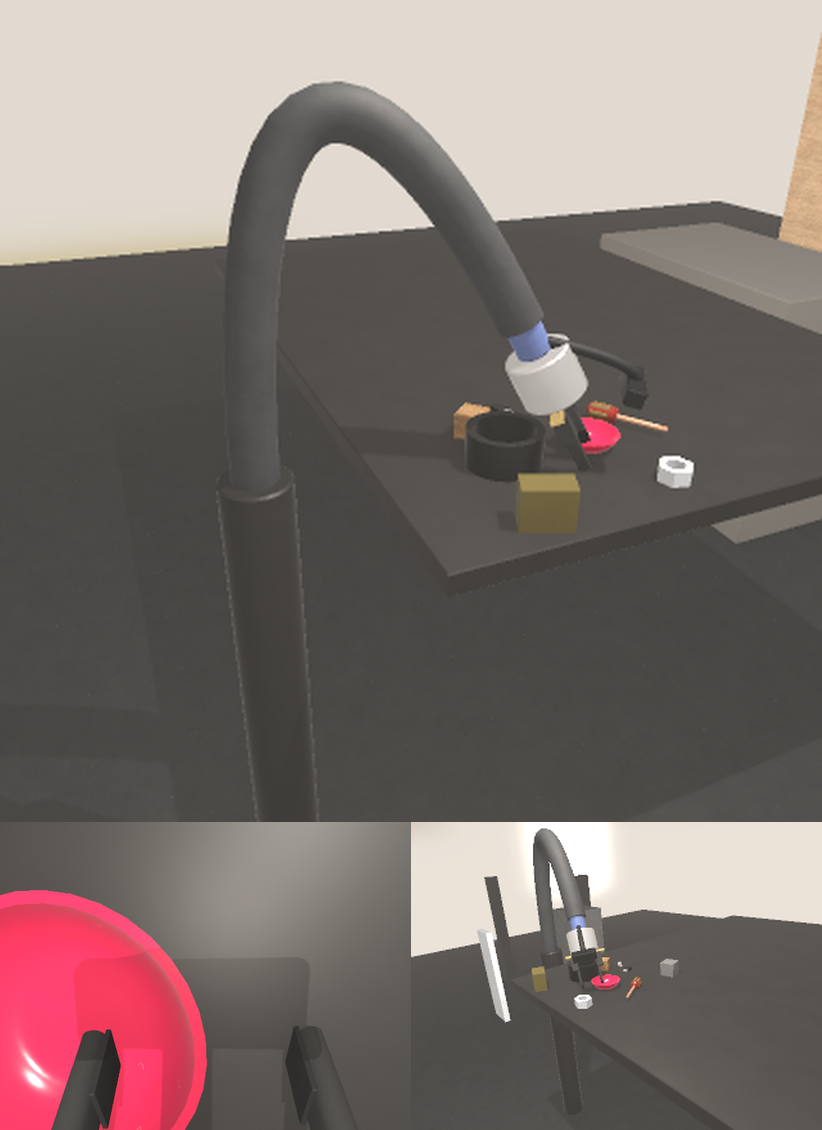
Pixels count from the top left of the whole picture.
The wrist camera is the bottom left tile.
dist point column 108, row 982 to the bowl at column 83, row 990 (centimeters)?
0.9 centimeters

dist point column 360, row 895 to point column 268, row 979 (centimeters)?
3.4 centimeters

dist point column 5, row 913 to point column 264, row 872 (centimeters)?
6.8 centimeters

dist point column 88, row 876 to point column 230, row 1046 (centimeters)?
6.7 centimeters

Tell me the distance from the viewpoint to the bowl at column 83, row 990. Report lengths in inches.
4.1 inches

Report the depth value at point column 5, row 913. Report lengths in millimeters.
84 millimeters

